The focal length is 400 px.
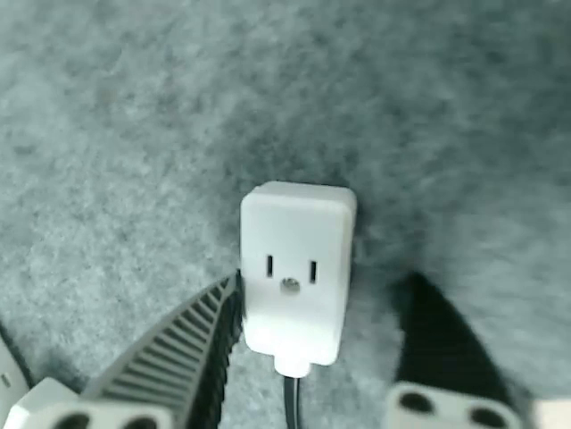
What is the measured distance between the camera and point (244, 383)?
0.469 feet

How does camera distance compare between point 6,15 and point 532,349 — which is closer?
point 532,349

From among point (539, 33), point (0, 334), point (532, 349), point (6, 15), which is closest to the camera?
point (539, 33)

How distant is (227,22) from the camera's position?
4.21 inches

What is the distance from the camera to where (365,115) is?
0.337 ft

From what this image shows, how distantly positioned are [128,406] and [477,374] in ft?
0.218

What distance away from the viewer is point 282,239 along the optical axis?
104mm

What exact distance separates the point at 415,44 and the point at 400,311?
7.1 centimetres

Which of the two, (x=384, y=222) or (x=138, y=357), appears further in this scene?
(x=384, y=222)

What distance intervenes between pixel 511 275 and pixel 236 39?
3.70 inches

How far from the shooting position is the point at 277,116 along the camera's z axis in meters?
0.110

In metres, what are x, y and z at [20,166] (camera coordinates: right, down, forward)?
(-0.095, -0.018, 0.146)

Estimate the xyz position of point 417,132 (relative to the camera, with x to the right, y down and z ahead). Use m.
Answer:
(0.033, -0.020, 0.100)

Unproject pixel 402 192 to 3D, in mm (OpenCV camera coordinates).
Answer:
(31, -6, 105)

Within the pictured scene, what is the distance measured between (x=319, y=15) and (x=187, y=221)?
2.82 inches

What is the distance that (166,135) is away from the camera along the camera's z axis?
4.85 inches

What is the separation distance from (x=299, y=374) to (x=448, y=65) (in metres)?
0.091

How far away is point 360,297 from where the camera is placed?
0.387ft

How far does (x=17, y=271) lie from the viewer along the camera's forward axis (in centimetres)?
16.4

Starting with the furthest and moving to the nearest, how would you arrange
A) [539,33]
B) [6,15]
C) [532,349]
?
[6,15]
[532,349]
[539,33]

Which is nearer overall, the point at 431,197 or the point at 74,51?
the point at 431,197

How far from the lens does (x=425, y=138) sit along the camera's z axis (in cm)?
9.9

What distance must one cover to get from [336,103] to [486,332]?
0.073 metres
